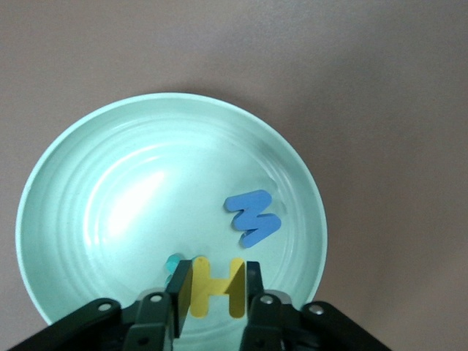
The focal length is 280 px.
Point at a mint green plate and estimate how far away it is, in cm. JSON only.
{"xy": [129, 189], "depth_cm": 19.7}
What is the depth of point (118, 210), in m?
0.20
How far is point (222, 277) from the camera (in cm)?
21.1
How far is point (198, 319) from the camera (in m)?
0.22
